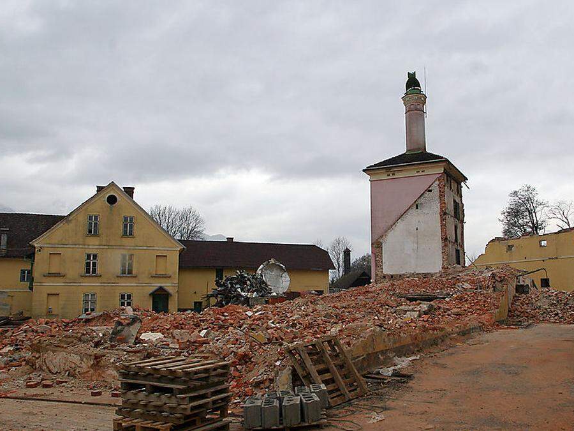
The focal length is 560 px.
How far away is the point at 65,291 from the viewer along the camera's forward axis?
1338 inches

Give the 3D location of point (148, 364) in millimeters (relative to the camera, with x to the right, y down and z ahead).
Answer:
(-1976, 2134, 8095)

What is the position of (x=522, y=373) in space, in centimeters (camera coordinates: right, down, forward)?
(481, 322, 1117)

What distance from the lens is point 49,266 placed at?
111 feet

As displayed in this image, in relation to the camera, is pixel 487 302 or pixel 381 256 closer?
pixel 487 302

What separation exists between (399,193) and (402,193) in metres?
0.21

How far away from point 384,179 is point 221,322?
20.5m

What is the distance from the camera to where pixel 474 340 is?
53.2 feet

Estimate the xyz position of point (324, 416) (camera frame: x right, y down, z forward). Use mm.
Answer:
(605, 3182, 8816)

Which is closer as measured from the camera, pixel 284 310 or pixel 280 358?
pixel 280 358

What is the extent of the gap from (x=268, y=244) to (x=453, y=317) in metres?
28.9

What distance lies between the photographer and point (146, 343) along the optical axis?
50.0ft

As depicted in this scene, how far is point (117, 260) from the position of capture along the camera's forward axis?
35.2 metres

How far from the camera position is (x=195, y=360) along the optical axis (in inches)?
334

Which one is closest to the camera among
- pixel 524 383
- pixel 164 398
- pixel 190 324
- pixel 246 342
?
pixel 164 398

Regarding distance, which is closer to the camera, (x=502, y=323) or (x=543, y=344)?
(x=543, y=344)

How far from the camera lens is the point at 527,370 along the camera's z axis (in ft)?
37.3

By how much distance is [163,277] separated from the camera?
1413 inches

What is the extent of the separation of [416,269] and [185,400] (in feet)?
88.9

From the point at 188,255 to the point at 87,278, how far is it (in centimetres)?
888

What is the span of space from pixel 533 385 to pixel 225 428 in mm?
5773

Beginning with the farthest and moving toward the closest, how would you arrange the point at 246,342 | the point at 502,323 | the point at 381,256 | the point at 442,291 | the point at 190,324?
the point at 381,256
the point at 442,291
the point at 502,323
the point at 190,324
the point at 246,342

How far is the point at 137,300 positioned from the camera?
35.1 metres
